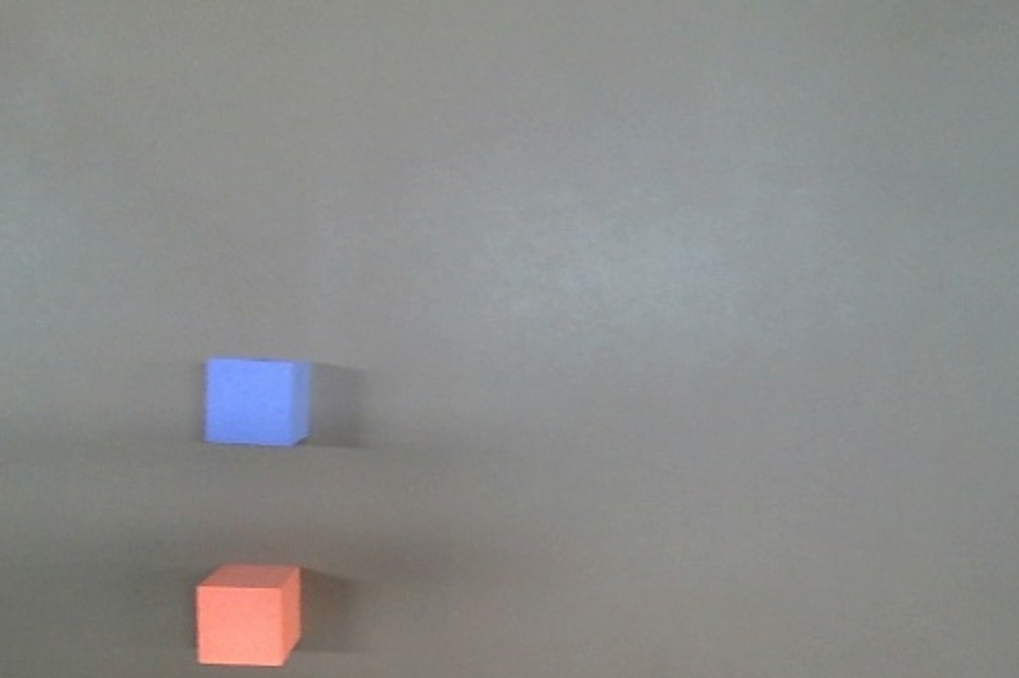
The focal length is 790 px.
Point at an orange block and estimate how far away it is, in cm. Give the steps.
Position in the image: (246, 603)
Opposite edges: (248, 566), (248, 664)
Span in the image = 664 - 566 = 98 px
True span ≈ 7.5 cm
Depth = focal length × true span / span in the image = 790 × 7.5 / 98 = 60.5 cm
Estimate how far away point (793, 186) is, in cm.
59.5
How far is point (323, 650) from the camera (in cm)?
65.3
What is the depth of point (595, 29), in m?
0.579
